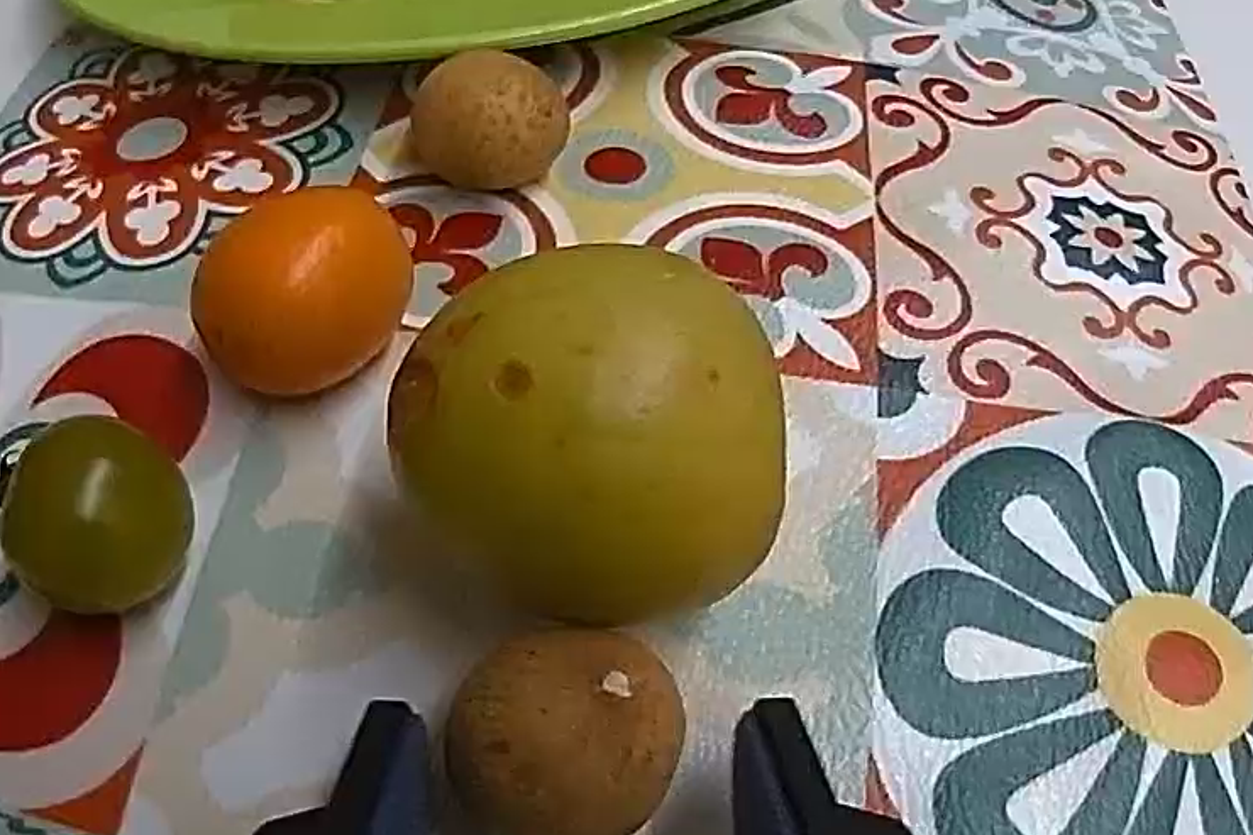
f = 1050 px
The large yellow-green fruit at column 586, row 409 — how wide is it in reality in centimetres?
about 4.5 centimeters
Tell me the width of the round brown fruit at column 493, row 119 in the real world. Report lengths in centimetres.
about 2.8 centimeters
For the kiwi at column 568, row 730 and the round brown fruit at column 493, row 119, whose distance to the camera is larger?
the round brown fruit
